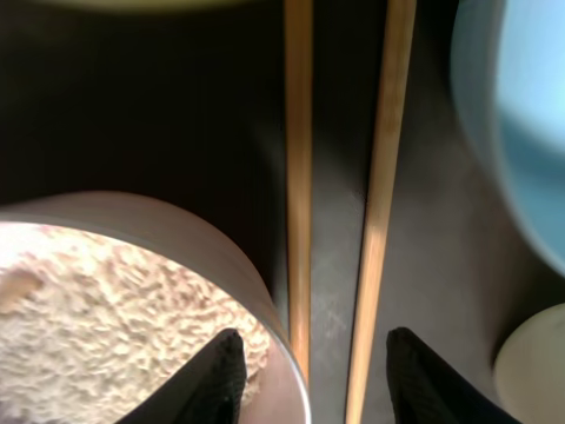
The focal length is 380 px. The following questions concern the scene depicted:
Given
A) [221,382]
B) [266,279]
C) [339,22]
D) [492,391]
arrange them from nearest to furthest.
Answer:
[221,382] → [339,22] → [266,279] → [492,391]

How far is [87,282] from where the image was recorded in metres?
0.12

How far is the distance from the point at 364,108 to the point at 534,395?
0.373 ft

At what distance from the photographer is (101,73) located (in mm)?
111

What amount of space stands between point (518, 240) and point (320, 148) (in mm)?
81

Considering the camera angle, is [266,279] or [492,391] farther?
[492,391]

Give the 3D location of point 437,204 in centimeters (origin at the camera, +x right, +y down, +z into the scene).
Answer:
(5.3, -0.3, 12.7)

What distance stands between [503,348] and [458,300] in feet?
0.10

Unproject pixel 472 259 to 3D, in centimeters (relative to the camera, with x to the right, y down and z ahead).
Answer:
(7.0, 1.7, 13.5)

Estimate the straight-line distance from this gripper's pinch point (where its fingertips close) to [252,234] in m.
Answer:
0.05

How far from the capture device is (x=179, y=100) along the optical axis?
0.374 ft

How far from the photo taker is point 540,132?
11.5 cm

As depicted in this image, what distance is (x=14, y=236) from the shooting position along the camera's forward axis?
0.380 ft

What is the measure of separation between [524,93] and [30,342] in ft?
0.57

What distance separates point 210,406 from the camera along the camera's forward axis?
0.07m

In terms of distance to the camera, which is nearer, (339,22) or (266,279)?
(339,22)

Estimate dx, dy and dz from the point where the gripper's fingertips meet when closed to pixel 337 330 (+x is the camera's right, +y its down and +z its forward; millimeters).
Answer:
(15, 12, 51)

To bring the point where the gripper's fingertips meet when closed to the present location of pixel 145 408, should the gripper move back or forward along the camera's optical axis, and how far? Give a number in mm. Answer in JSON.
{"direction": "back", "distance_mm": 35}

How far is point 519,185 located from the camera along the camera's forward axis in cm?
11.0

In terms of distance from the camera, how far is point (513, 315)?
0.14 m

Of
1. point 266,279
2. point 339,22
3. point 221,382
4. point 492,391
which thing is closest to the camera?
point 221,382

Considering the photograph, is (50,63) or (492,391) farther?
(492,391)

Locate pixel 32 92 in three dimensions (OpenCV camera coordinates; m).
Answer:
(-0.071, -0.034, 0.113)

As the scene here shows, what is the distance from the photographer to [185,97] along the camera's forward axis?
0.373ft

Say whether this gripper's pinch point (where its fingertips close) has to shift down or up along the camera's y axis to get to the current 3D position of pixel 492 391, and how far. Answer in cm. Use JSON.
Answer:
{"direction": "down", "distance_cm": 4.5}

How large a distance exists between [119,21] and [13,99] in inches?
1.51
